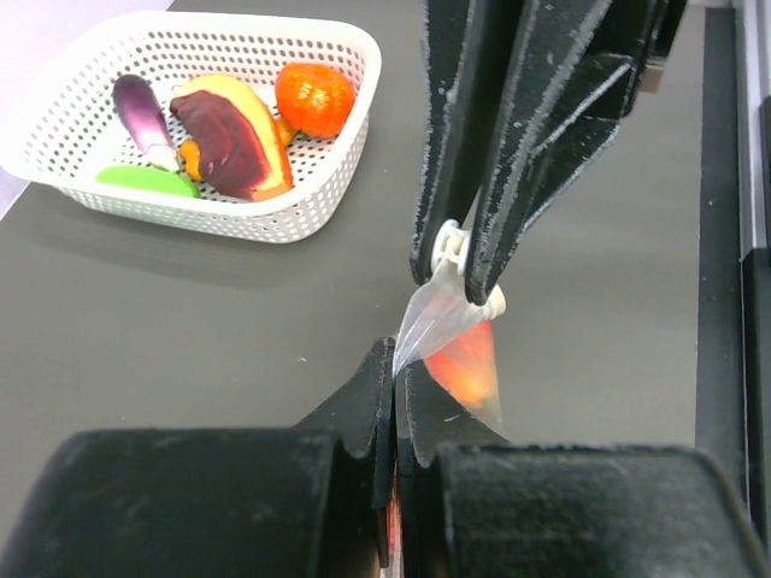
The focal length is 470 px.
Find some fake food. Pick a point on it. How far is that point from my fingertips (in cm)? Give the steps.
Where the fingertips would meet: pixel (394, 350), depth ~ 14.9 cm
Fake food: pixel (231, 125), depth ~ 45.4 cm
Forward = object depth - fingertip depth = 45.4 - 14.9 = 30.5 cm
Right of the fingertips ~ -15.6 cm
Down from the fingertips ~ -17.8 cm
Distance = sqrt(forward**2 + right**2 + down**2) = sqrt(30.5**2 + (-15.6)**2 + (-17.8)**2) = 38.6 cm
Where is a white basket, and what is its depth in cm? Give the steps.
Pixel: (65, 133)
Edge pixels: (32, 90), (365, 141)
Apparent size = sqrt((365 - 32)**2 + (141 - 90)**2) = 337 px
Real size ~ 34.7 cm
Depth = focal length * real size / apparent size = 470 * 34.7 / 337 = 48.4 cm
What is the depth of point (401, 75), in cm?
54.5
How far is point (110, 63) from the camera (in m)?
0.534
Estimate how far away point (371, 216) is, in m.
0.455
